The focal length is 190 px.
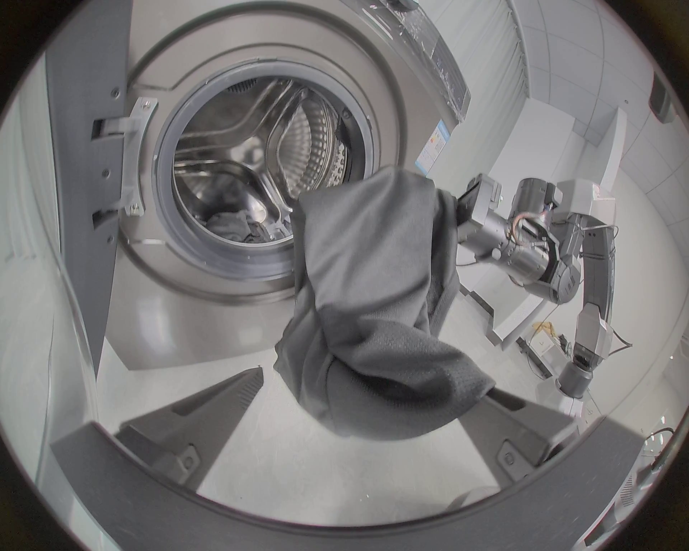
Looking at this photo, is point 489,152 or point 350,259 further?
point 489,152

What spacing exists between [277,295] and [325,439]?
1.267ft

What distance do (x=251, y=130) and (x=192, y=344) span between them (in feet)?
1.654

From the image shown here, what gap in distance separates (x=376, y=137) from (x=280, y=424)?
62.9 cm

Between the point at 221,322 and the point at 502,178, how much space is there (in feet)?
9.164

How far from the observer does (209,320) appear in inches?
11.96

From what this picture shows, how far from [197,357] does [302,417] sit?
11.79 inches

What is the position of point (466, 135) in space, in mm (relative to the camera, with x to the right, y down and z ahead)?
(987, -1128, 1107)

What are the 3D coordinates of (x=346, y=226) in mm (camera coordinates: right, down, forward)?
(2, -45, 170)

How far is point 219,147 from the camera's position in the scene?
0.332m

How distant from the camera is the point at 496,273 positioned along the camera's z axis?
194.6cm

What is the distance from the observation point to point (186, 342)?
0.994 feet

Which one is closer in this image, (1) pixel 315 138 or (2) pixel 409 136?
(2) pixel 409 136

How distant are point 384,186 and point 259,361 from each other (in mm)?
527

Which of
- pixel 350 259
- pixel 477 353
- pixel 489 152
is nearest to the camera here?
pixel 350 259

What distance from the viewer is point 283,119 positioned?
1.212ft

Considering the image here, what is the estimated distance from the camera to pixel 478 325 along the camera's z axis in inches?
61.79

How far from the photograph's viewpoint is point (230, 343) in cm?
38.5

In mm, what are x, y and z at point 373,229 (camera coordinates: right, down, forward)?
(27, -42, 172)

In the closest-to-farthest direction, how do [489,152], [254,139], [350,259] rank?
[350,259]
[254,139]
[489,152]

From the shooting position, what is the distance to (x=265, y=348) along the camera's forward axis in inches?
19.31

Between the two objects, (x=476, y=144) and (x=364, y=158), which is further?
(x=476, y=144)

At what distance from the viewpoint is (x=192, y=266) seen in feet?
0.754
